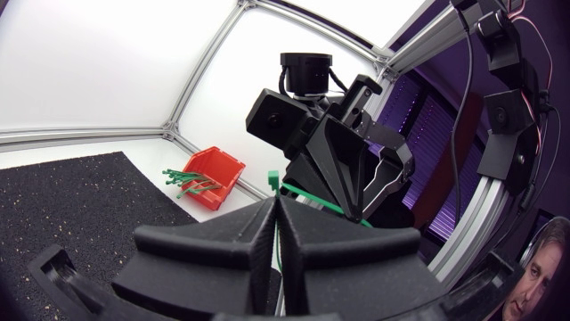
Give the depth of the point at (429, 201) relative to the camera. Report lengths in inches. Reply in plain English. The estimated depth of the point at (429, 201) from the camera is 69.6 in.
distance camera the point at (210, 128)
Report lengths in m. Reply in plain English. The point at (210, 128) appears at a camera distance of 0.856 m.
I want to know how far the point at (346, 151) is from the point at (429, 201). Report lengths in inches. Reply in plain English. The distance of the point at (346, 151) from the point at (429, 201) is about 95.5 in.
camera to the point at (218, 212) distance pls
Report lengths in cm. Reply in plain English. From the viewpoint of this photo, the point at (218, 212) is 57.8 cm away.
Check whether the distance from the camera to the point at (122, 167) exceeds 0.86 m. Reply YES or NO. NO
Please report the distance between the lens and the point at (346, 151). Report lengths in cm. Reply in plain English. The point at (346, 151) appears at a camera distance of 16.2 cm.
